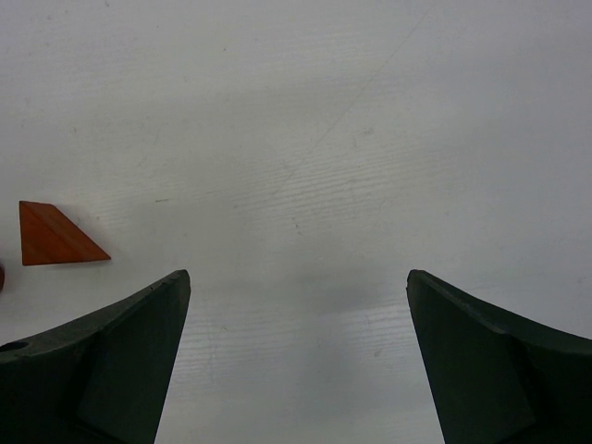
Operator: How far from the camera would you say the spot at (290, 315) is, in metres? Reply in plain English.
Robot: That's 0.24 meters.
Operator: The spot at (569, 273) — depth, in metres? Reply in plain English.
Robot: Close to 0.23 meters.
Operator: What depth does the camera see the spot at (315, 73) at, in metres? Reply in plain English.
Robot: It's roughly 0.25 meters from the lens.
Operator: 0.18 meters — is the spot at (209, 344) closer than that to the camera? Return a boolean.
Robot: False
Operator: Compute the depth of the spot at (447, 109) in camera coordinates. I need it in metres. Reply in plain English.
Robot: Around 0.24 meters.
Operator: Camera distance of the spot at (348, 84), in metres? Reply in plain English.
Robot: Roughly 0.25 meters.
